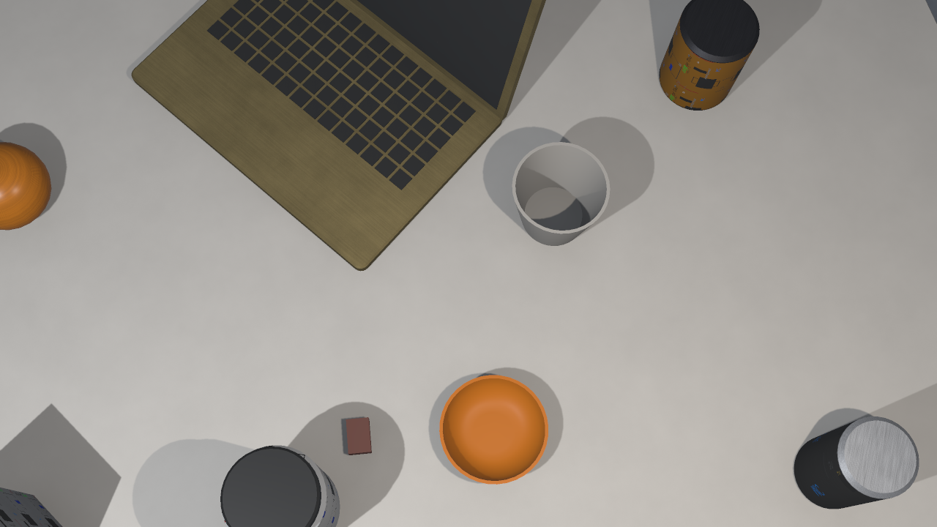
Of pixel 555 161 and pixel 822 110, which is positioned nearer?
pixel 555 161

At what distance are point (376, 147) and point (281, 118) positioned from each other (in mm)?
99

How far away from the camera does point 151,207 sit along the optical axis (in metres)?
1.04

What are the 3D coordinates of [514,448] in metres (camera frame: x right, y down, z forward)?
(0.042, 0.168, 0.973)

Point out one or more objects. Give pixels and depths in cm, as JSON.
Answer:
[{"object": "laptop", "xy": [345, 100], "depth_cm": 106.1}, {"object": "can", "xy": [857, 464], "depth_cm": 85.7}]

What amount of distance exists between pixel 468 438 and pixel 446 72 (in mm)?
363

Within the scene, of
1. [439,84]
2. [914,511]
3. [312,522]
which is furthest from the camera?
[439,84]

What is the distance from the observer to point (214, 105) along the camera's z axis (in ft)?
3.47

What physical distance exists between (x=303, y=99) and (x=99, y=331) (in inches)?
11.66

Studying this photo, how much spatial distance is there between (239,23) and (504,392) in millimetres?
460

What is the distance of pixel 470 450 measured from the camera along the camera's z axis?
0.97m

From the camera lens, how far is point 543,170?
1.02 metres

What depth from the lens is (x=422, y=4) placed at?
101.7cm

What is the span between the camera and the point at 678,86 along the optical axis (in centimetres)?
104.7

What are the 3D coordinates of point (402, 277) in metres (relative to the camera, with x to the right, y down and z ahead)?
(-0.063, 0.013, 1.023)

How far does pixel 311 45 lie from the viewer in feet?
3.54

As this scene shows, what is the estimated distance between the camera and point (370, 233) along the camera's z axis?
1.02m

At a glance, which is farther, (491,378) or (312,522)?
(491,378)
